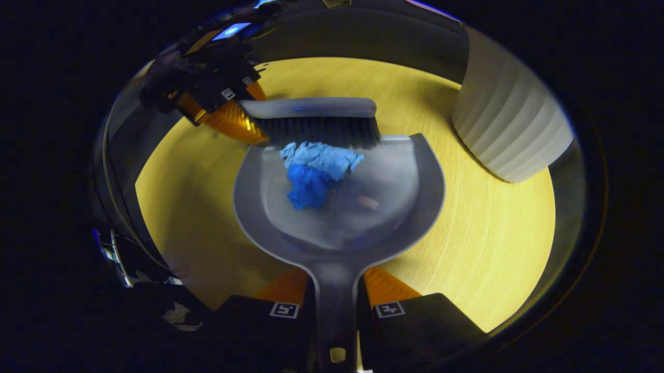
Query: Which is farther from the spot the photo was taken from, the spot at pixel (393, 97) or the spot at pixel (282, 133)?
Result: the spot at pixel (393, 97)
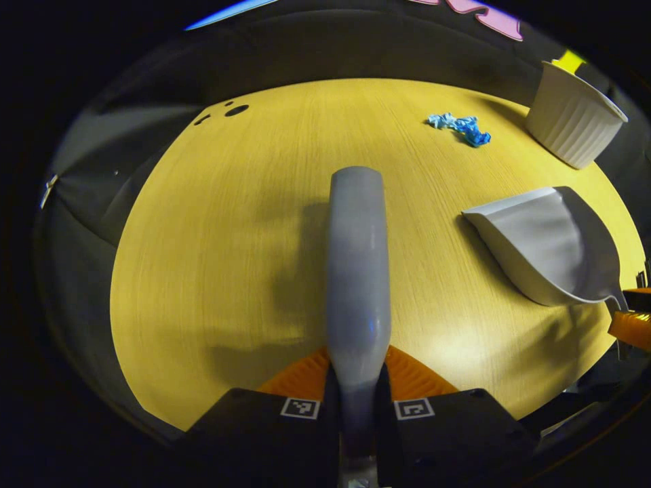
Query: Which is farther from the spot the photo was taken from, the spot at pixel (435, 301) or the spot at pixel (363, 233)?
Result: the spot at pixel (435, 301)
